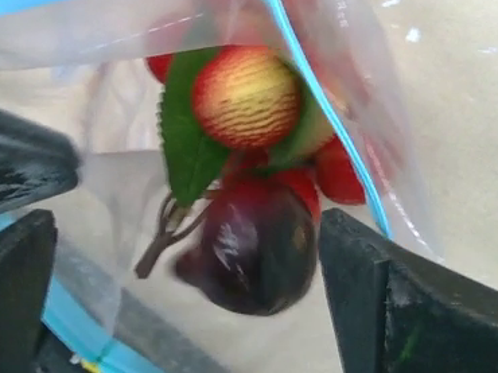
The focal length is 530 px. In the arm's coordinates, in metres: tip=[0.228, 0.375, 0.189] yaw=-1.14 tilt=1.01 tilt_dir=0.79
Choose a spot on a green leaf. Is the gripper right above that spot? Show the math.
Green leaf: at (195, 158)
Spot straight below the gripper: (228, 214)
Offset right in the image ≈ -0.013 m
Offset up in the image ≈ 0.019 m
Image right, in the arm's axes = (cos(yaw), sin(yaw)) = (cos(-1.14), sin(-1.14)) = (0.418, -0.909)
Image up, in the arm's axes = (-sin(yaw), cos(yaw)) = (0.909, 0.418)
Move = offset right × image right + offset up × image up = -0.013 × (0.418, -0.909) + 0.019 × (0.909, 0.418) = (0.012, 0.020) m
Goal = tip + move = (0.228, 0.375) + (0.012, 0.020) = (0.240, 0.395) m
Distance to move = √(0.012² + 0.020²) = 0.023 m
Lined up (within 0.02 m)? 0.023 ≥ 0.02, so no
